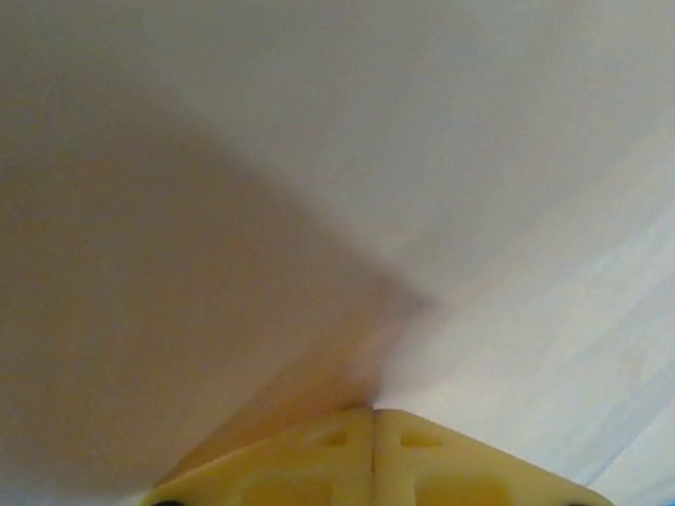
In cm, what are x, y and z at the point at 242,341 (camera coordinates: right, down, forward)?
(-1.1, 1.0, 7.0)

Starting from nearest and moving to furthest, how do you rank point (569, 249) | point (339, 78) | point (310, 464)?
1. point (339, 78)
2. point (310, 464)
3. point (569, 249)

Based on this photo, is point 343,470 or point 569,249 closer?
point 343,470

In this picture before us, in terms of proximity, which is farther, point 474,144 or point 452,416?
point 452,416

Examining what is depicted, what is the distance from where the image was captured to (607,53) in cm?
7.2

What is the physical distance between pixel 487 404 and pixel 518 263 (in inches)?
1.79

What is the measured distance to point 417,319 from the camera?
8.9 centimetres

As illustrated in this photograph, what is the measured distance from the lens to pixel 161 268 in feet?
0.187

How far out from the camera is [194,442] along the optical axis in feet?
0.256

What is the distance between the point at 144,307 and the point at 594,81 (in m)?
0.059

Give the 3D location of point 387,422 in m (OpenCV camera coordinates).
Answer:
(0.007, 0.023, 0.085)

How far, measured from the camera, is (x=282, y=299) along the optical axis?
0.069 metres

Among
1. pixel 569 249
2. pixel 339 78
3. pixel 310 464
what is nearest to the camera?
pixel 339 78

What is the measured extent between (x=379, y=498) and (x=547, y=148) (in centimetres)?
4.7

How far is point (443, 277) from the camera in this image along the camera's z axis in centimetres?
8.5

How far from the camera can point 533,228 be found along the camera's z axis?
0.090m

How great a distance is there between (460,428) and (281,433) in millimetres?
58

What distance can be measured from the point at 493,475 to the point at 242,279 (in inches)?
1.46

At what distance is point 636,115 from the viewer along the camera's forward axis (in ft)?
0.281

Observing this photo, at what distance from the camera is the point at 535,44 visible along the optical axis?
0.209 feet

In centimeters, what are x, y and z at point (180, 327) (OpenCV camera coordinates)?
(-1.6, 0.7, 6.3)

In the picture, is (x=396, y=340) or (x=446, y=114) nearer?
(x=446, y=114)
